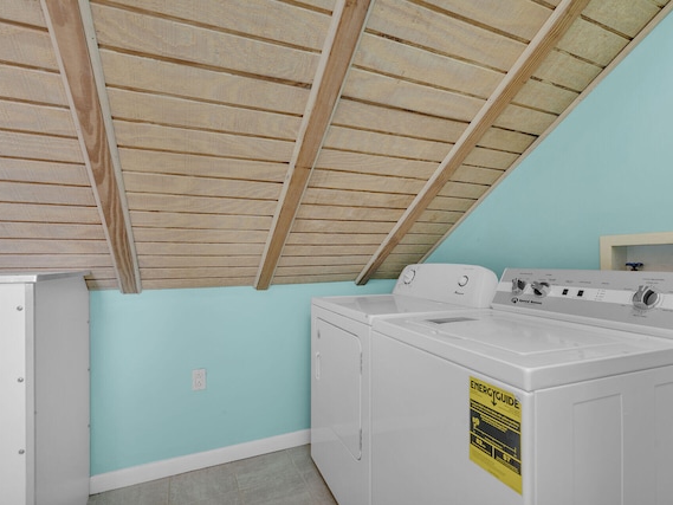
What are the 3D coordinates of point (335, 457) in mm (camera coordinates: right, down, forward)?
(-7, 1015, 1800)

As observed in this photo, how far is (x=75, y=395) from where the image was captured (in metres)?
1.67

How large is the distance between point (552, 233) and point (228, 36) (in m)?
1.65

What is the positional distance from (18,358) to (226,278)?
1.05 meters

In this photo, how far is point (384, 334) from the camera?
1.34 m

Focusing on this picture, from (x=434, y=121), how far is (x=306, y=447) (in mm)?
2090

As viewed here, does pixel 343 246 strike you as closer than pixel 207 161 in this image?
No

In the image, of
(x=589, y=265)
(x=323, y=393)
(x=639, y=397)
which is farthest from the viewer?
(x=323, y=393)

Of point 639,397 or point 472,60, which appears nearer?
point 639,397

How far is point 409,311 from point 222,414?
1415mm

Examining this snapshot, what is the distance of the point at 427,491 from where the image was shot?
108 centimetres

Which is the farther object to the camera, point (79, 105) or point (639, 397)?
point (79, 105)

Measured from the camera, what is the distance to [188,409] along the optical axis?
6.97 ft

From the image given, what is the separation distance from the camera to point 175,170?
145 centimetres

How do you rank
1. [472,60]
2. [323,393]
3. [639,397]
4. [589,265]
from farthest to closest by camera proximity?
[323,393] → [589,265] → [472,60] → [639,397]

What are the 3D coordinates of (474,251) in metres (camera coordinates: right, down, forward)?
(0.85, -0.01, 2.24)

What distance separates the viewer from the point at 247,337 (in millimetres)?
2267

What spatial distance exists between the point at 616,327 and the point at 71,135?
190 centimetres

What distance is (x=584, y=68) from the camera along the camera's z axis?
1.54 metres

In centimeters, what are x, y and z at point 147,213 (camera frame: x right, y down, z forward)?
(-83, -17, 159)

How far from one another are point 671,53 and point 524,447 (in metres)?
1.56

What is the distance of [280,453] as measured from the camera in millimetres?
2287

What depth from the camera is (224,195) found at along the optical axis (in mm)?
1620
